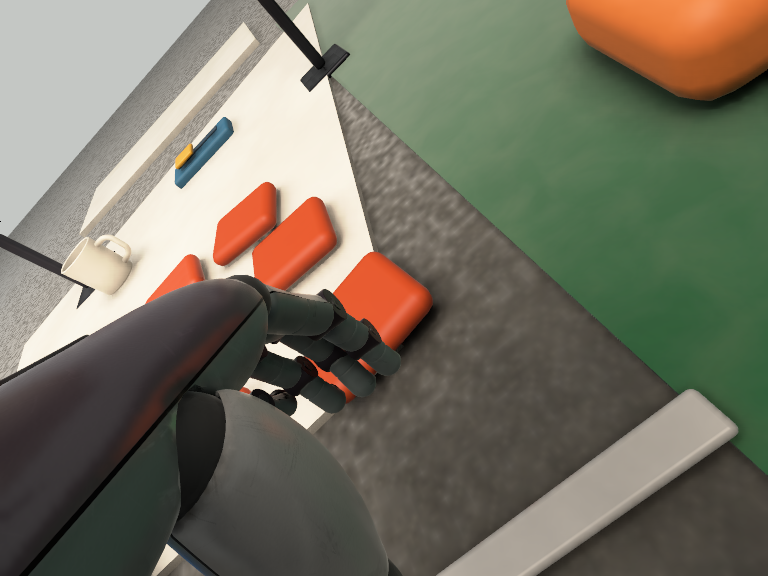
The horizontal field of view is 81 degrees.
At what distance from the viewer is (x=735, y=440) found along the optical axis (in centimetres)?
21.2

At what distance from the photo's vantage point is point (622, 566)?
0.714ft

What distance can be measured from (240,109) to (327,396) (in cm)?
100.2

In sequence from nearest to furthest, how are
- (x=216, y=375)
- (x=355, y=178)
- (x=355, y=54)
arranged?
(x=216, y=375) < (x=355, y=178) < (x=355, y=54)

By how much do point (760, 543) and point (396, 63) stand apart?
0.655 m

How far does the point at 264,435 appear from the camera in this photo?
0.264ft

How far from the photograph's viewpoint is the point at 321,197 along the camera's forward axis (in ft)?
1.901

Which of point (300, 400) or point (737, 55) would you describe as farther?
point (300, 400)

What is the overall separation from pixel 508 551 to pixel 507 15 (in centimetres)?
55.5

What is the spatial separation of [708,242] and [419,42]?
1.710 ft

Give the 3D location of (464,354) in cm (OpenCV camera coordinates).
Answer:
(6.0, 5.0, 33.5)

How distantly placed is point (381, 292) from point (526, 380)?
0.445 feet

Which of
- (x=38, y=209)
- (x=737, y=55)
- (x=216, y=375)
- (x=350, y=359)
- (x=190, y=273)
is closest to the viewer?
(x=216, y=375)

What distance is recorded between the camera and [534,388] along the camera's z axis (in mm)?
289

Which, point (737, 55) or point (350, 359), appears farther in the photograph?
point (737, 55)

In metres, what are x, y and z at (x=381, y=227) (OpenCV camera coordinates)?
(-0.003, -0.065, 0.482)

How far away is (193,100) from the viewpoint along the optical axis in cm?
142.6

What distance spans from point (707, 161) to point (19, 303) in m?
2.020

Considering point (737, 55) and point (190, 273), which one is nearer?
point (737, 55)

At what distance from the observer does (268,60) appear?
3.677 feet

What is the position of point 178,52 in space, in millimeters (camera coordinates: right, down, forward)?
(-1170, -1341, 2556)

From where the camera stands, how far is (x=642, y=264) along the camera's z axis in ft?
0.924

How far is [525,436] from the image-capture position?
27.7 centimetres
